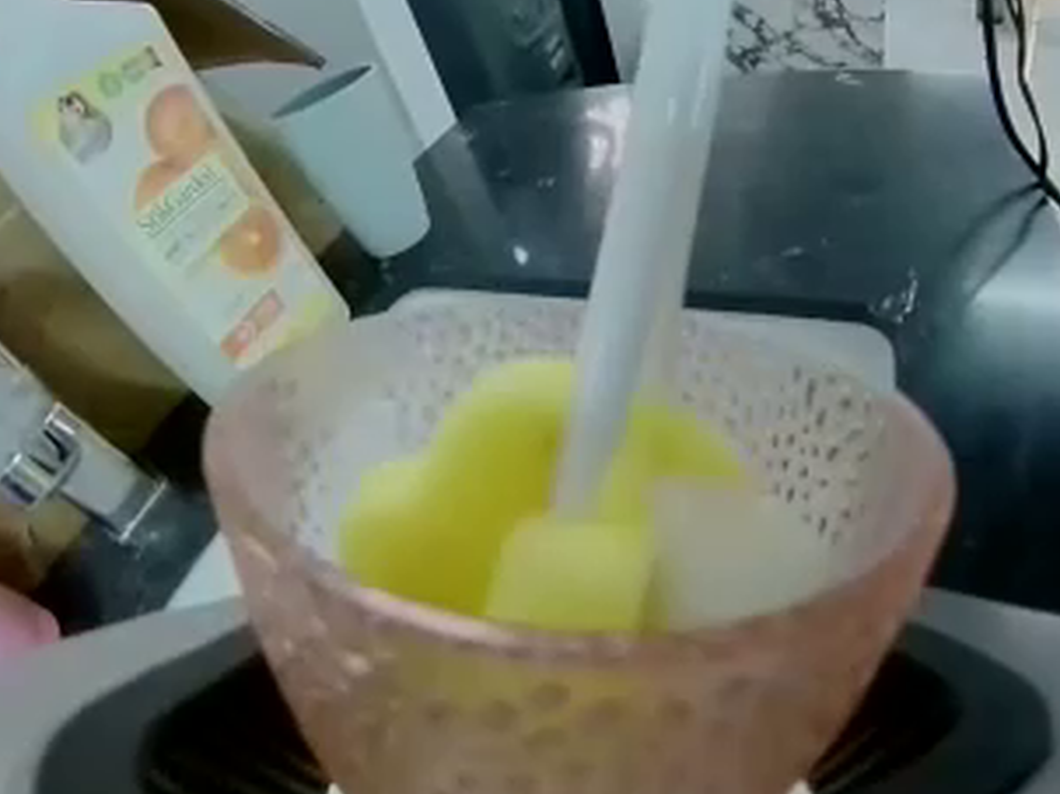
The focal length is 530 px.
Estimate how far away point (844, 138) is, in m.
0.31
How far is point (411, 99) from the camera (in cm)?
77.2
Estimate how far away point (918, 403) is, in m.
0.18
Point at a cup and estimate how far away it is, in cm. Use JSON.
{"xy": [344, 134], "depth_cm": 31.0}
